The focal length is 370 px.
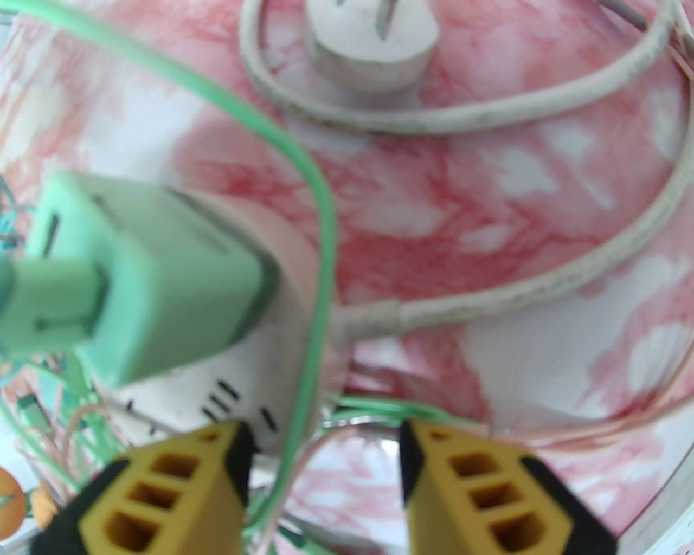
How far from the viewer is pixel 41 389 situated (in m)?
0.243

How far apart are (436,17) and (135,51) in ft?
0.446

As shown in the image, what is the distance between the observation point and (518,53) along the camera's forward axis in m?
0.080

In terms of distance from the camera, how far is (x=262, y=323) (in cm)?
9.0

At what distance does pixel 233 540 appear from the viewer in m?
0.066

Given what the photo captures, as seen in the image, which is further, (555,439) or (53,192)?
(555,439)

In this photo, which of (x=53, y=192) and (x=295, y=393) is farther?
(x=295, y=393)

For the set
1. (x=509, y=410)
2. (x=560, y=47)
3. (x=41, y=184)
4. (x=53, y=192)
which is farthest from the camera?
(x=41, y=184)

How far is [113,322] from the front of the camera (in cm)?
4.7

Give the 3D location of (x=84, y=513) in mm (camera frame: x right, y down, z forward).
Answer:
(-42, 44, 39)

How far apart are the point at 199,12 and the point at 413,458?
0.175 metres

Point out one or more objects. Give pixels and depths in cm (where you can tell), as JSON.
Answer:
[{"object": "white power cord", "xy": [542, 287]}, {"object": "white plug", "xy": [368, 49], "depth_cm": 7.4}, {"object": "socket", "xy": [227, 390], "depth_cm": 9.5}]

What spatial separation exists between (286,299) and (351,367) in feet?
0.134

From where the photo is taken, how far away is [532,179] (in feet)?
0.282

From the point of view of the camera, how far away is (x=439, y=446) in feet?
0.231

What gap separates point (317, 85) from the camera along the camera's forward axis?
0.105 meters

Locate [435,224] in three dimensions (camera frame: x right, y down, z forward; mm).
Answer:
(31, -11, 99)

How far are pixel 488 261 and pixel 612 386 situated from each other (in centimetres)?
6.4
